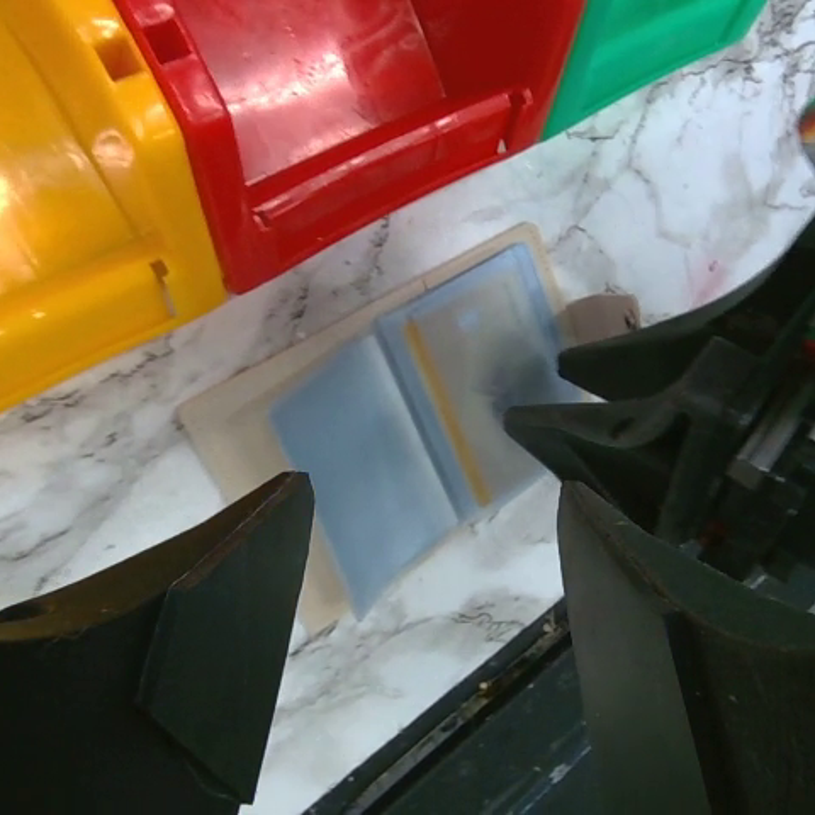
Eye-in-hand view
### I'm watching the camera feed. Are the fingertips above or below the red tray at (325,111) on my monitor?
Below.

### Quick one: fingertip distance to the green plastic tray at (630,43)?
182 millimeters.

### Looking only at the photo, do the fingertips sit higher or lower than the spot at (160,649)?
Higher.

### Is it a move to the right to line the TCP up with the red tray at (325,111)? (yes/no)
No.

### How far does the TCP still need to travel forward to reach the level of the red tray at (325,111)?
140 millimeters.

